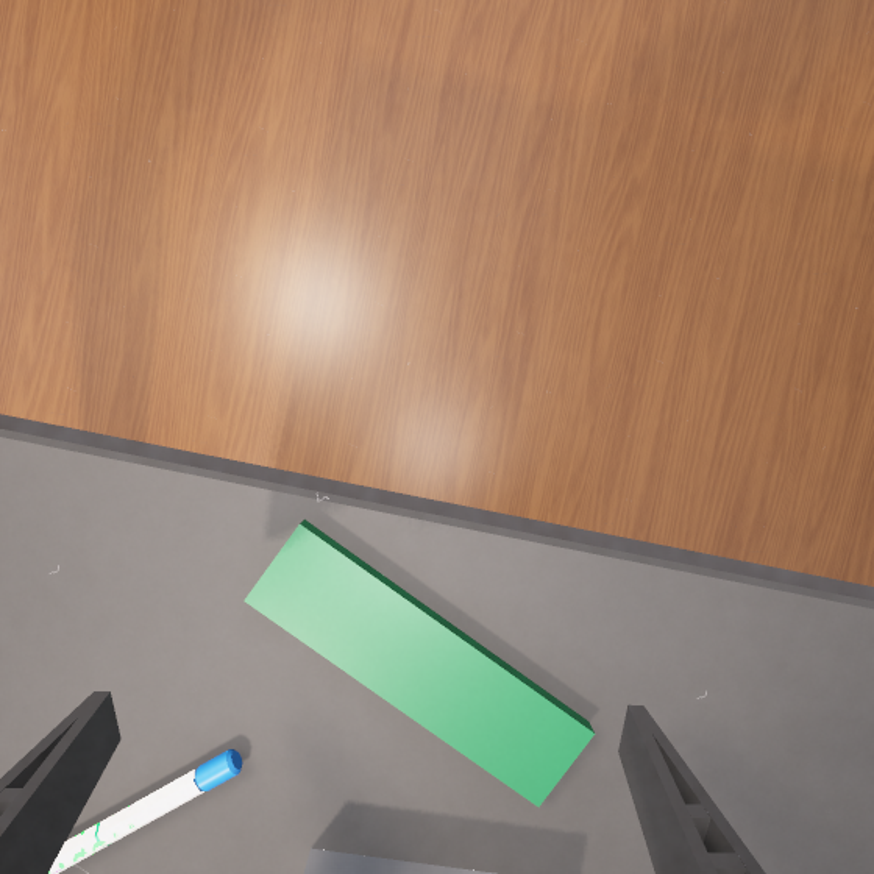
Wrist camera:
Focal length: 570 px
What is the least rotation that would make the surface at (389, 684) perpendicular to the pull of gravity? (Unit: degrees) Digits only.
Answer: 0
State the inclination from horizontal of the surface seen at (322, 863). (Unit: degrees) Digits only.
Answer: 90
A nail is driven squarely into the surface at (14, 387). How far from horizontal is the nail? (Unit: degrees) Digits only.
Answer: 90
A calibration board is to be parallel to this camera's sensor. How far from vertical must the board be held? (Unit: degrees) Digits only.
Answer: 87
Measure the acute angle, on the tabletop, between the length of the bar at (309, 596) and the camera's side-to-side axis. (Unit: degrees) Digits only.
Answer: 36
